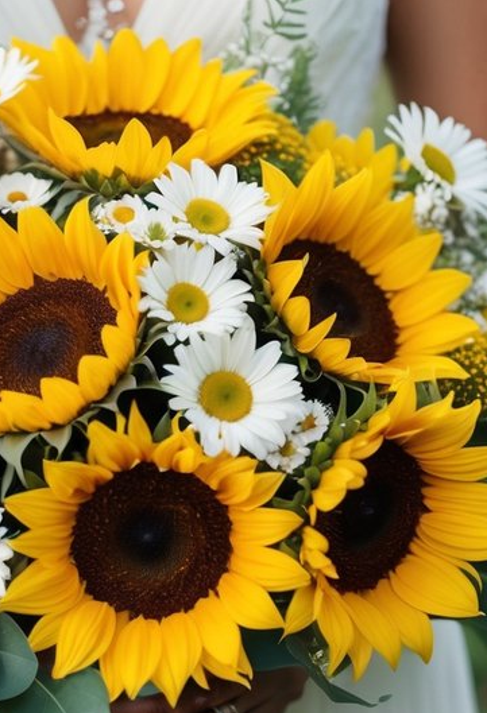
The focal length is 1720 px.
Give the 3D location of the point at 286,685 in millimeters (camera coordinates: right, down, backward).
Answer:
(42, 325, -1721)

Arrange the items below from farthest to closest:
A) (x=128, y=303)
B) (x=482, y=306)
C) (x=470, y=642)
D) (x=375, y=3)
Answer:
(x=470, y=642)
(x=375, y=3)
(x=482, y=306)
(x=128, y=303)

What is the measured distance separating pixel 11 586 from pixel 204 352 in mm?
236

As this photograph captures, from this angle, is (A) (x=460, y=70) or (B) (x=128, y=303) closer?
(B) (x=128, y=303)

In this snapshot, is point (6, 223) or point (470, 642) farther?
point (470, 642)

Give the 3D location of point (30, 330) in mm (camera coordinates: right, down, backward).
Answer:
(-172, -21, -1383)

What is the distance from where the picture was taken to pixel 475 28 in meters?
2.25

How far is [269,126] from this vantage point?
150 centimetres

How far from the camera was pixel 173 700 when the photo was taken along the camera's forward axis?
4.43 ft

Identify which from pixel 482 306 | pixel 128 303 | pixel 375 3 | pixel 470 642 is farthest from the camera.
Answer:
pixel 470 642

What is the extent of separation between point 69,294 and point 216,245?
131 millimetres

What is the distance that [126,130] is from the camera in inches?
57.1

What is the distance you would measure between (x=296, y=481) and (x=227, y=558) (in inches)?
3.3

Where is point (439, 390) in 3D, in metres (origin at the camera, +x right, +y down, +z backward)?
(0.16, 0.03, -1.45)

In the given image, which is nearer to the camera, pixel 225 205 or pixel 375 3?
pixel 225 205

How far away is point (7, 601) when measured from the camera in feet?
4.40

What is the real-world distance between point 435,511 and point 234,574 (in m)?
0.19

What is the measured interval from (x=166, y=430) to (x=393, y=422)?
7.0 inches

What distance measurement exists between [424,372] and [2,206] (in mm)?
379

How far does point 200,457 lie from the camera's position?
1329 mm

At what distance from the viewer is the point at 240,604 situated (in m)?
1.36

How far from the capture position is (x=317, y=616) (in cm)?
136

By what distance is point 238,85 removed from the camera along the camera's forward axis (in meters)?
1.52
